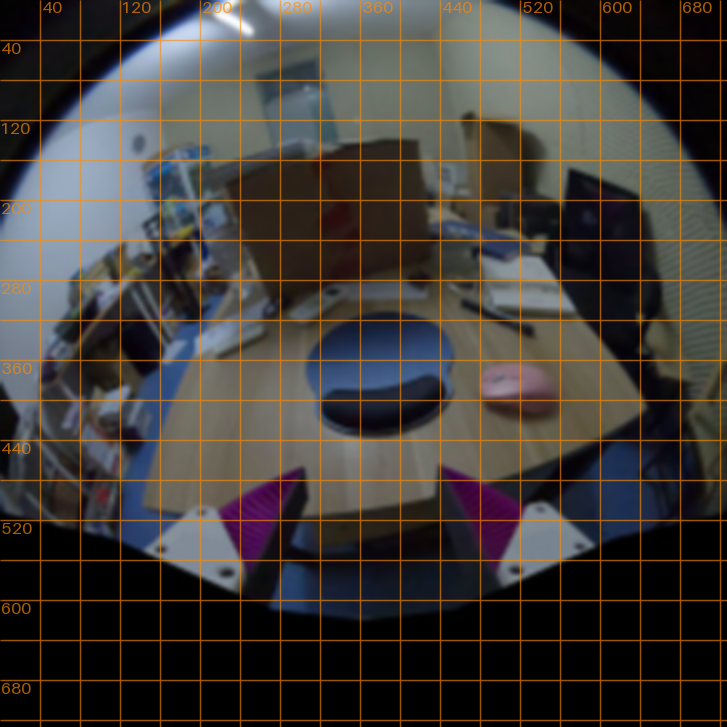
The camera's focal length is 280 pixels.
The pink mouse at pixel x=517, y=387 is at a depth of 0.308m.
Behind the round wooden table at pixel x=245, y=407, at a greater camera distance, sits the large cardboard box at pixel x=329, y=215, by 0.125m.
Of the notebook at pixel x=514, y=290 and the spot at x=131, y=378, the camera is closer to the notebook at pixel x=514, y=290.
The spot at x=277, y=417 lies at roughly 0.392m from the camera.
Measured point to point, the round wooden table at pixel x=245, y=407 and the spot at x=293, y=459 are 0.138m apart.
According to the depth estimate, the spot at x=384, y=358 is 0.432m from the camera.
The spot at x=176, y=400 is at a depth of 0.462m.
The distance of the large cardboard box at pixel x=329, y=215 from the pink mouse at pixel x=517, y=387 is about 0.488m.
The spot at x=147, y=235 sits 1.842m from the camera.
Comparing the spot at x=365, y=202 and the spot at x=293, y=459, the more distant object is the spot at x=365, y=202.
